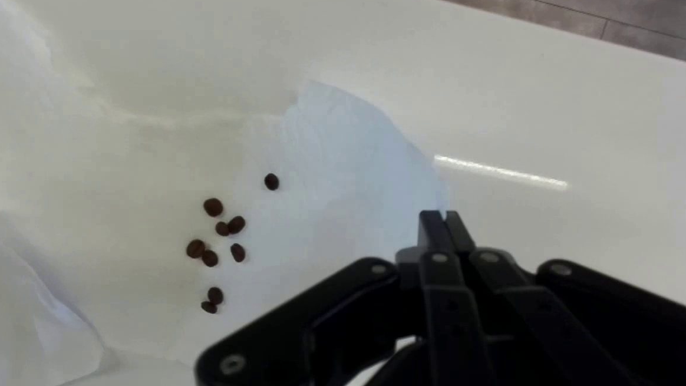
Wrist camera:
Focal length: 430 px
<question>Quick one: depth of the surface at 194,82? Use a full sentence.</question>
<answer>The camera depth at the surface at 194,82 is 219 mm.</answer>
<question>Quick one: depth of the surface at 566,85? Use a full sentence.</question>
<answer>The camera depth at the surface at 566,85 is 226 mm.</answer>
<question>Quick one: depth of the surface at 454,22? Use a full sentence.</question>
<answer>The camera depth at the surface at 454,22 is 216 mm.</answer>
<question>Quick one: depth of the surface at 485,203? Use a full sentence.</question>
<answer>The camera depth at the surface at 485,203 is 243 mm.</answer>
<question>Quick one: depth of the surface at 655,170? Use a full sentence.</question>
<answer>The camera depth at the surface at 655,170 is 242 mm.</answer>
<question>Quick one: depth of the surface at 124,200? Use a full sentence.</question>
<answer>The camera depth at the surface at 124,200 is 233 mm.</answer>
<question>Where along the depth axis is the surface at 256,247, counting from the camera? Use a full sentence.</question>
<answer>The distance from the camera to the surface at 256,247 is 244 mm.</answer>
